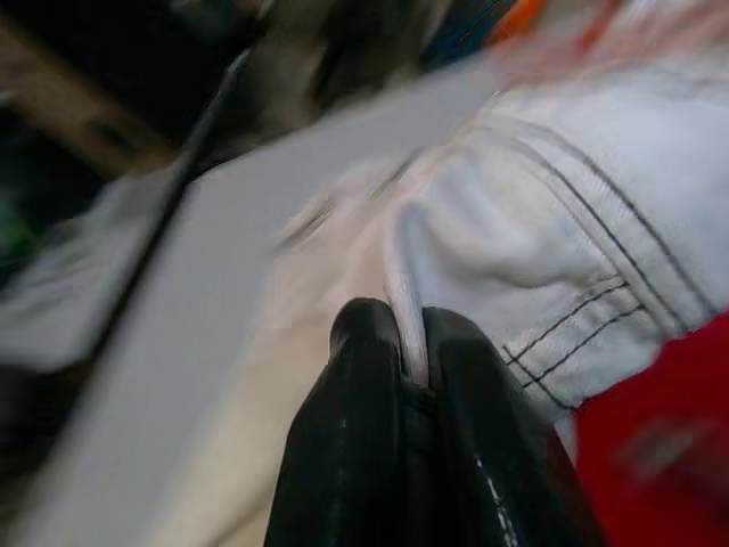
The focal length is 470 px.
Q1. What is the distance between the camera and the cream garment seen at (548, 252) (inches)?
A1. 3.8 inches.

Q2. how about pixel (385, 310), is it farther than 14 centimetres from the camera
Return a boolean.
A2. False

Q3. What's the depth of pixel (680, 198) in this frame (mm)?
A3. 88 millimetres.

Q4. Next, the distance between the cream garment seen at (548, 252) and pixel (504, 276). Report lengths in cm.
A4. 1.0 centimetres.

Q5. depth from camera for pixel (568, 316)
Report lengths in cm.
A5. 9.7 centimetres.

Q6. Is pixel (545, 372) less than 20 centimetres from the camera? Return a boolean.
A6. True

